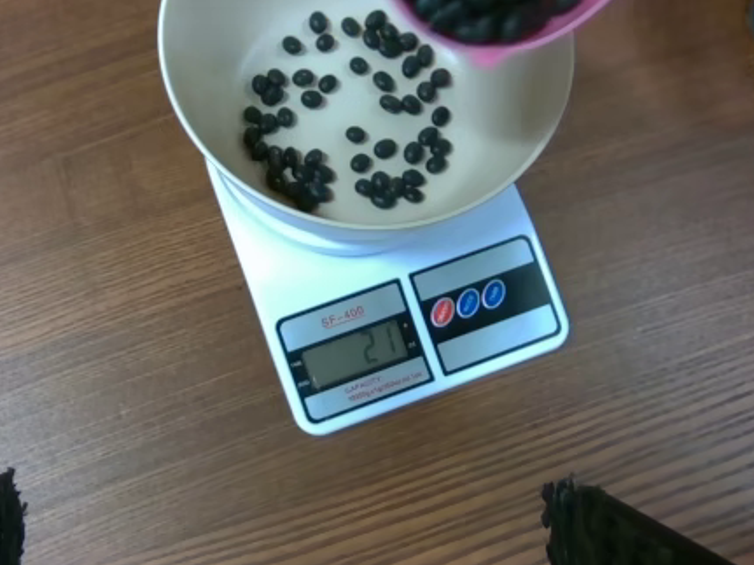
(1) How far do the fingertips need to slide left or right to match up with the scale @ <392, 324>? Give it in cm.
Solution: 4.8 cm to the right.
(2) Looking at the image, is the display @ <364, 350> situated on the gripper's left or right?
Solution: Right.
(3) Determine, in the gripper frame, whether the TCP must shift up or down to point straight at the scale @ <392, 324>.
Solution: Down.
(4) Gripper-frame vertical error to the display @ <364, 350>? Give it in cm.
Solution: 7.4 cm down.
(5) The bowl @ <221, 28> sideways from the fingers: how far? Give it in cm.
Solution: 3.7 cm to the left.
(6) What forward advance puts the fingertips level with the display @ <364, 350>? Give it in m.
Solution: Approximately 0.180 m.
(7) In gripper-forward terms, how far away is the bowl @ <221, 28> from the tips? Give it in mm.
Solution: Approximately 230 mm.
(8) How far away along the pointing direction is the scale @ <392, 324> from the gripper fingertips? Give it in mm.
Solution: Approximately 188 mm.
